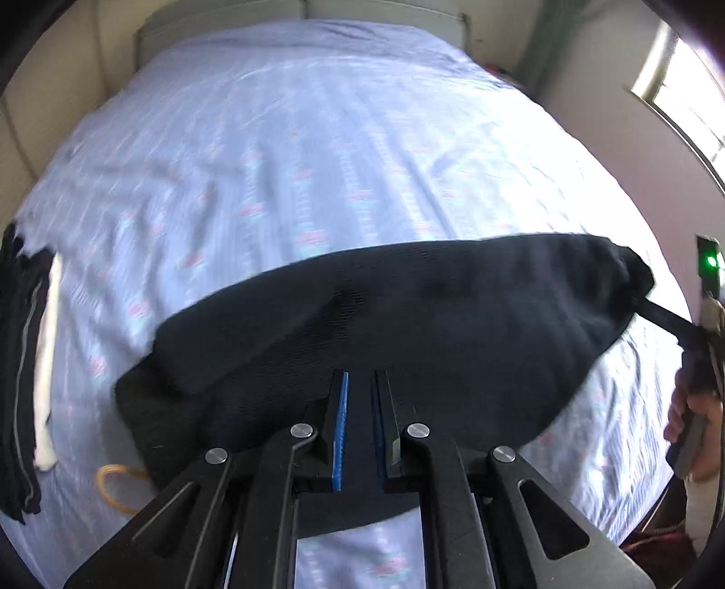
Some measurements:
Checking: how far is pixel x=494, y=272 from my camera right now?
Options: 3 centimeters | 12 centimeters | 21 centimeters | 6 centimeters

21 centimeters

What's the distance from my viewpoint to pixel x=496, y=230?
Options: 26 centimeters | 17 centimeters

26 centimeters

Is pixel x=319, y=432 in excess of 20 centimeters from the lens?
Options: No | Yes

No

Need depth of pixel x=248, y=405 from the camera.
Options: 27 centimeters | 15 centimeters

15 centimeters

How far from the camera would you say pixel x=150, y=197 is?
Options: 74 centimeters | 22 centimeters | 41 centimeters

22 centimeters

